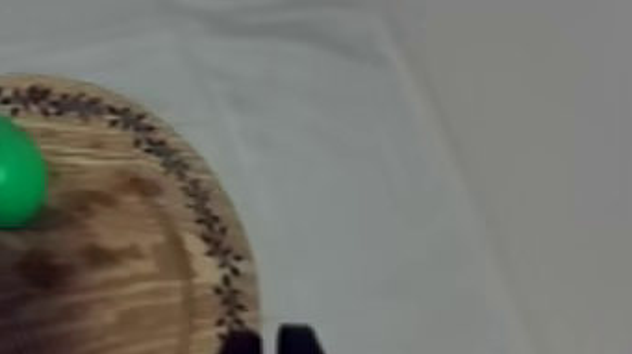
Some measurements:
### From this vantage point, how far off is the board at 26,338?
~0.426 meters

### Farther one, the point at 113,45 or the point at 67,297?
the point at 113,45

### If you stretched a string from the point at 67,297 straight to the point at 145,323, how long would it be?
~0.055 meters

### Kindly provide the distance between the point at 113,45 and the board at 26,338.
~0.229 meters

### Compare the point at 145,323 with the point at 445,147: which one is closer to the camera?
the point at 145,323

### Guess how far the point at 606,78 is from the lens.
~0.544 meters

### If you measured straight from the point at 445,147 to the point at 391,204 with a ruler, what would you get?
~0.090 meters

